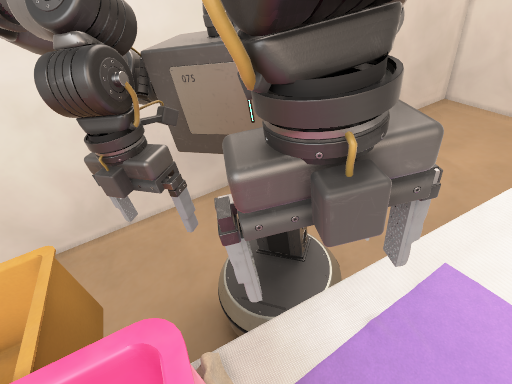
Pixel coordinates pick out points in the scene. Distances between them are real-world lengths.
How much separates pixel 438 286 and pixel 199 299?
1183 mm

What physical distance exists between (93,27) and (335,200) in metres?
0.315

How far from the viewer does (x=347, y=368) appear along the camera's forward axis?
0.452m

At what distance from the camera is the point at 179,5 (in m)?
1.470

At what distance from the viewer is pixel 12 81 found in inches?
53.13

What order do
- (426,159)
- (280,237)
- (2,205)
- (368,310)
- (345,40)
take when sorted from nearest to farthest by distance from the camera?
(345,40) < (426,159) < (368,310) < (280,237) < (2,205)

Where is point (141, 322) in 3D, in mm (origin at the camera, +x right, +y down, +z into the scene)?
(-138, 157, 334)

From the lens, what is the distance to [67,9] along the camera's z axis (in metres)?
0.263

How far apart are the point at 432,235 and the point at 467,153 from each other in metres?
1.848

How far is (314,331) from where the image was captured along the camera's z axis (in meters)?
0.506

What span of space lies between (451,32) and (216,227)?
100.07 inches

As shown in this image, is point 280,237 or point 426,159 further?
point 280,237

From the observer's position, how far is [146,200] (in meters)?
1.975

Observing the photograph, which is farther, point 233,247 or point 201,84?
point 201,84

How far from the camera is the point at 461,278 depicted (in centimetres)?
53.7

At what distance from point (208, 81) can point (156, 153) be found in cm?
33.7

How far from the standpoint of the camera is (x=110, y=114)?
1.015 feet

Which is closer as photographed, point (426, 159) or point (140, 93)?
point (426, 159)

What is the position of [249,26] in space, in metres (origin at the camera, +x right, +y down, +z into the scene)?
(-0.002, -0.061, 0.102)

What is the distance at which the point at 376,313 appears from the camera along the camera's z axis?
51.3cm

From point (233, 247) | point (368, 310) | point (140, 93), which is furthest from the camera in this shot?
point (140, 93)

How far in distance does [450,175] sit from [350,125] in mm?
2170

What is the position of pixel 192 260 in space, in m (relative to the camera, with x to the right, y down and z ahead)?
(-0.380, 0.410, 1.662)
